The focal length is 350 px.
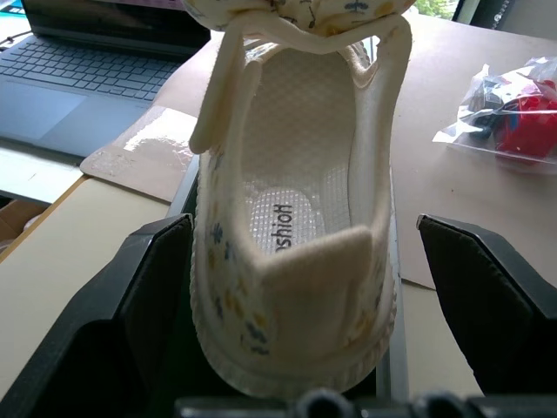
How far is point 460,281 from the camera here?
0.263 feet

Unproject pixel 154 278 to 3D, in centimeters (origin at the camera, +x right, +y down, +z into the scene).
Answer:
(-2.6, 1.5, 7.2)

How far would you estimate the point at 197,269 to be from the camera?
0.307 ft

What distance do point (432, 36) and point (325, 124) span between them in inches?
14.02

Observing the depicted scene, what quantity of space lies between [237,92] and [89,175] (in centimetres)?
19.0

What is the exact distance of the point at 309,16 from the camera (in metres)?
0.10

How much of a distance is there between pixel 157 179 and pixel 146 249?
0.572ft

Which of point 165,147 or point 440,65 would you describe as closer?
point 165,147

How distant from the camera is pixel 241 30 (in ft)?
0.30

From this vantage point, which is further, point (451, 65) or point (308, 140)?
point (451, 65)

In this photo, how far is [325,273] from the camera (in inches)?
2.68

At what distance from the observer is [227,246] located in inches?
3.11

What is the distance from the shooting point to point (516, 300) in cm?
6.2

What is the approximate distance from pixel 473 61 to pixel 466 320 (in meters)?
0.38

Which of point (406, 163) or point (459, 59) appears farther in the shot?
point (459, 59)

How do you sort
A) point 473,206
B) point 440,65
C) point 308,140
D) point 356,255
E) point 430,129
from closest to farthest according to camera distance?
point 356,255 → point 308,140 → point 473,206 → point 430,129 → point 440,65

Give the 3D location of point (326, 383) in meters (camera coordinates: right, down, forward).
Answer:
(0.012, 0.042, 0.082)

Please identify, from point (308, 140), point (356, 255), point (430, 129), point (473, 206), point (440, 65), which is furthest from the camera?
point (440, 65)

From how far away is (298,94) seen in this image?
0.14m

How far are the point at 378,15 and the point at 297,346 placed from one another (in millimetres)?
91

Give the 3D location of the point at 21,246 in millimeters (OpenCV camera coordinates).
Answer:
(-150, 22, 196)

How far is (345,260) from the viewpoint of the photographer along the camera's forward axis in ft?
0.22

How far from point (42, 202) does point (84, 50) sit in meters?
0.30
